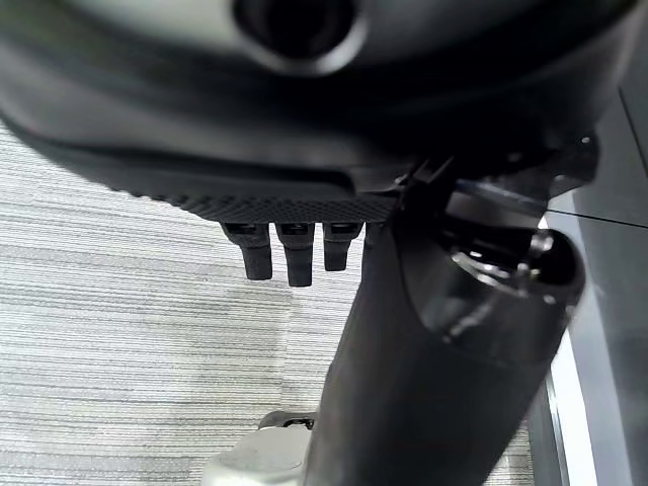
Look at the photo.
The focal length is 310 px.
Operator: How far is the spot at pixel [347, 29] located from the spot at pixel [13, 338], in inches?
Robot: 29.1 inches
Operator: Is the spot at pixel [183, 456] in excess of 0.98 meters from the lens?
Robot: no
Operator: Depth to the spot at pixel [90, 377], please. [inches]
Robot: 20.4 inches
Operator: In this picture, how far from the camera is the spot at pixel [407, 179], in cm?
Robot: 6.6 centimeters
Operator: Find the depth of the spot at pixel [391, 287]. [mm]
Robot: 65 millimeters
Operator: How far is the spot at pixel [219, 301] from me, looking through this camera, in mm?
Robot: 589 millimeters
